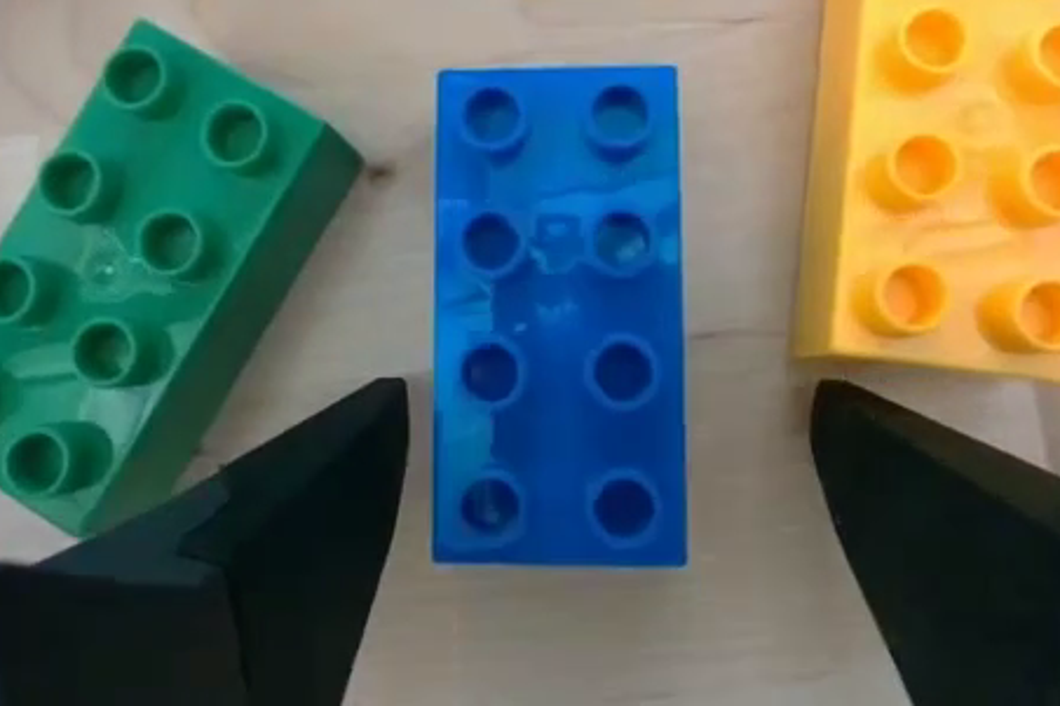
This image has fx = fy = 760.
Q: Swiping on a touchscreen showing this image from the green block at pixel (71, 381) straight over to the blue block at pixel (556, 167), would the swipe go right or left? Return JSON.
A: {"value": "right"}
Q: Which way, right or left in the camera's view, would the blue block at pixel (556, 167) move if kicked on the side turned away from the green block at pixel (71, 381)? Return JSON.
A: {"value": "left"}
